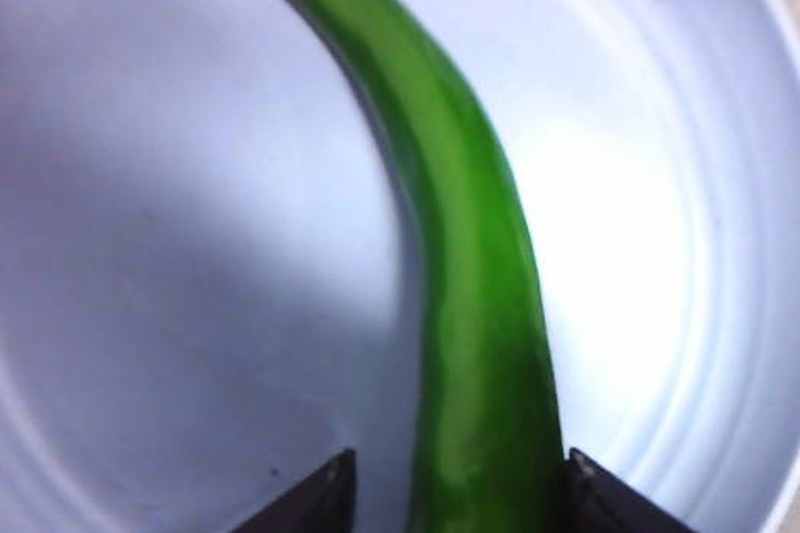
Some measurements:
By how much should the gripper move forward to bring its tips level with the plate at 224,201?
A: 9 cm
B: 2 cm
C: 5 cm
A
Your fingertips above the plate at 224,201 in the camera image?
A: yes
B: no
B
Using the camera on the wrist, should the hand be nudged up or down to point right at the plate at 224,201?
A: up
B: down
A
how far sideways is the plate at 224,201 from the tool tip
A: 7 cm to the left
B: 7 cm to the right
A
